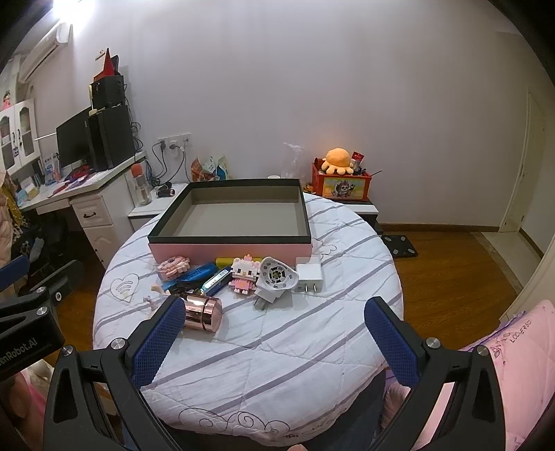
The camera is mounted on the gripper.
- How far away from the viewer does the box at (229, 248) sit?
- Approximately 0.334 m
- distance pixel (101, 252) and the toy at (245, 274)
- Approximately 1.294 m
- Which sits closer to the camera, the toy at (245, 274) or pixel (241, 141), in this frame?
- The toy at (245, 274)
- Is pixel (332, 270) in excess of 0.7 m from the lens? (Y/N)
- N
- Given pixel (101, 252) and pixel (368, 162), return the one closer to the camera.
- Pixel (101, 252)
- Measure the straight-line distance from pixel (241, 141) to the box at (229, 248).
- Approximately 1.083 m
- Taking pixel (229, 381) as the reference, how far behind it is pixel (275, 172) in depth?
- Approximately 1.144 m
